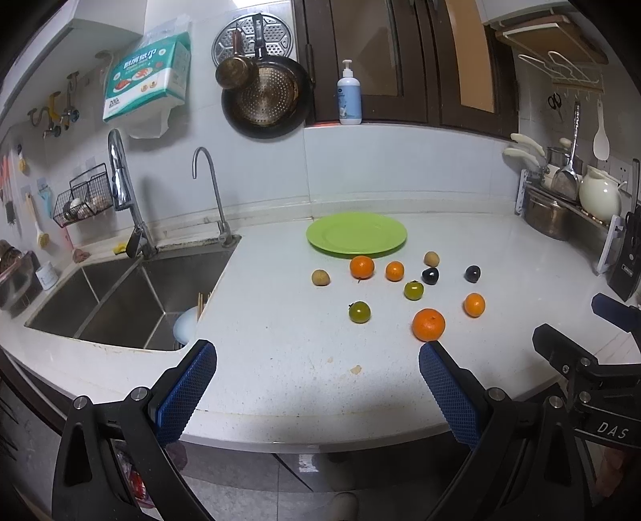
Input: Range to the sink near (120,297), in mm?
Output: 492 mm
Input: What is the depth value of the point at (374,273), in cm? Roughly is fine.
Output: 41 cm
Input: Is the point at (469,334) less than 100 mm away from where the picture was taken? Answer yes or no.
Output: no
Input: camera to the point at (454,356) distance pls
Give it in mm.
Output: 249 mm
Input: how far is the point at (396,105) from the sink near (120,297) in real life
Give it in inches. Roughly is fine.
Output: 36 in
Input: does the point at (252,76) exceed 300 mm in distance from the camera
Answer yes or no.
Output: yes
